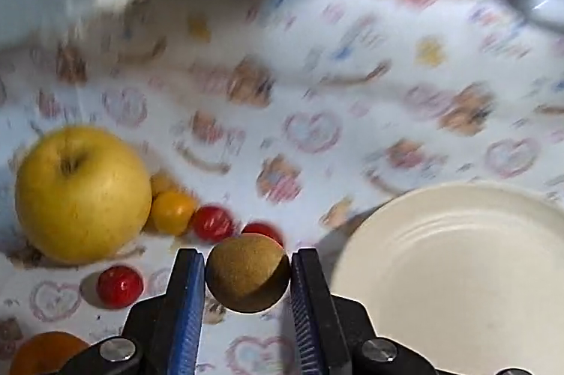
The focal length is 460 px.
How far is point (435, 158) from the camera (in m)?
0.28
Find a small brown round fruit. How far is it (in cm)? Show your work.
Pixel: (244, 268)
Endpoints: (247, 233), (247, 312)
Size in pixels = 312 - 233 = 79 px
Physical size: about 2.2 cm
Depth = focal length * physical size / size in pixels = 460 * 2.2 / 79 = 12.8 cm
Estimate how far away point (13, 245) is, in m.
0.29
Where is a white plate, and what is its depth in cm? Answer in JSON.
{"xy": [481, 278], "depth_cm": 24.3}
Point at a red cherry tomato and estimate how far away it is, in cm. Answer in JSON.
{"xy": [119, 285], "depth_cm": 24.6}
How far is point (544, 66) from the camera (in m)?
0.22
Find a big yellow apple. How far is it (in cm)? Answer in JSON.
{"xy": [82, 194], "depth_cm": 24.0}
